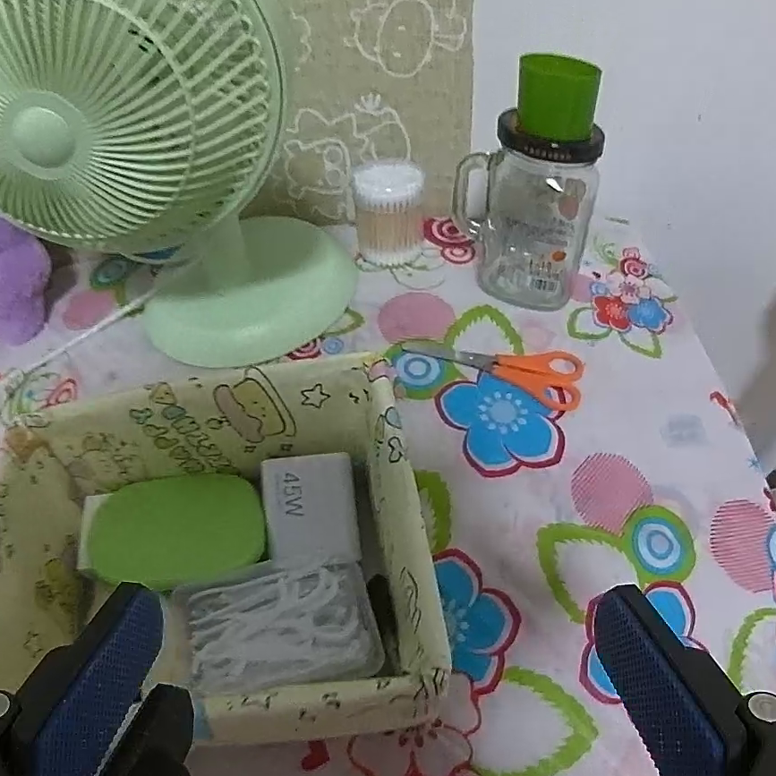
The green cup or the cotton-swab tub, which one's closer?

green cup

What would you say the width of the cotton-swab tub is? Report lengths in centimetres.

5.2

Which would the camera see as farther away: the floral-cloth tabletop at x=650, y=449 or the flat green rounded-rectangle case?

floral-cloth tabletop

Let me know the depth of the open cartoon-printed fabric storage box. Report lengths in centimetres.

20.9

